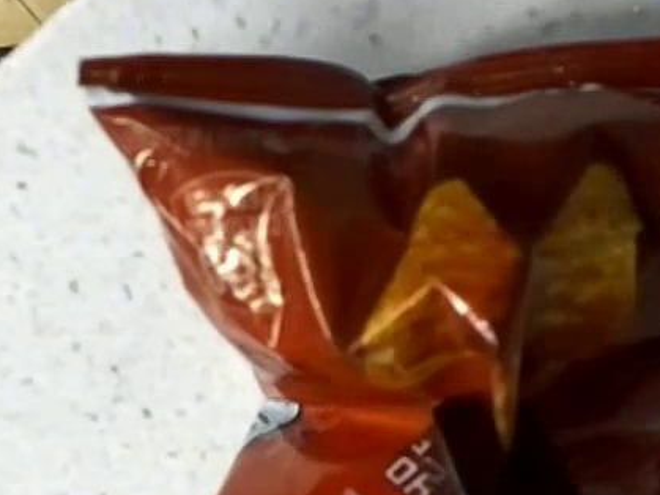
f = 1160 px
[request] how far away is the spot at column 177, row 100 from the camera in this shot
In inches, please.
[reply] 6.3 in.
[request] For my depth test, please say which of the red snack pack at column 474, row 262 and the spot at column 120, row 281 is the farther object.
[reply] The spot at column 120, row 281.
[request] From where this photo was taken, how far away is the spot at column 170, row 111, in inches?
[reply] 6.2 in.
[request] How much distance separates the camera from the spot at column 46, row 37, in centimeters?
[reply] 20.1 cm.
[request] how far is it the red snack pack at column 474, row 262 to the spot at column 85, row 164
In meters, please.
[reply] 0.087 m.
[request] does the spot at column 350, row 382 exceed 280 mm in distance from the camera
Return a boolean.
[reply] False
